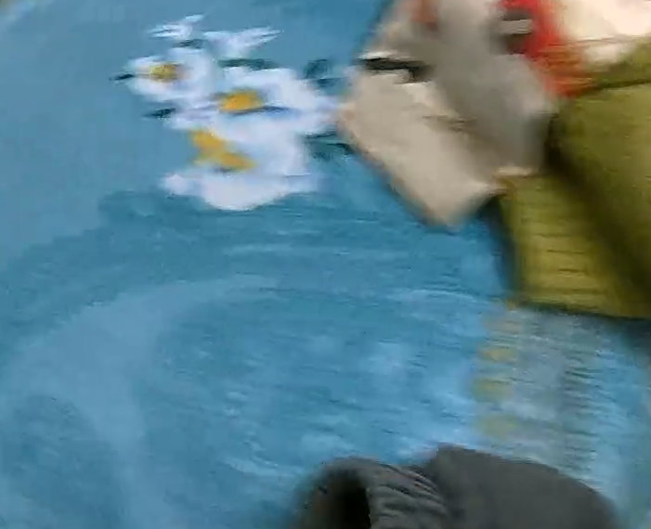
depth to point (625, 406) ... 22 cm
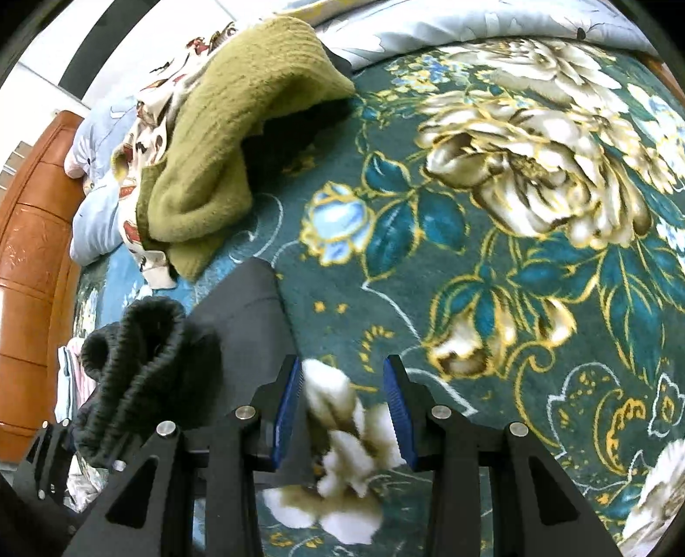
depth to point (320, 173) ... 26 cm
